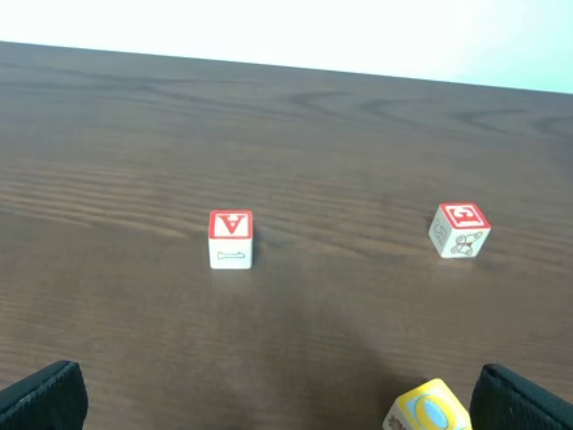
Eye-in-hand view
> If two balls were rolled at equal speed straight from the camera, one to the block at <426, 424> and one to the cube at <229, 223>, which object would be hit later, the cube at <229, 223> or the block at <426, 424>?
The cube
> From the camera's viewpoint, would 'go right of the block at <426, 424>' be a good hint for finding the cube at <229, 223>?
No
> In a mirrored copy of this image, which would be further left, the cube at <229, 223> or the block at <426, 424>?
The block
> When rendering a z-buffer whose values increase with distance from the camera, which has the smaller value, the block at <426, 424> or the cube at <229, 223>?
The block
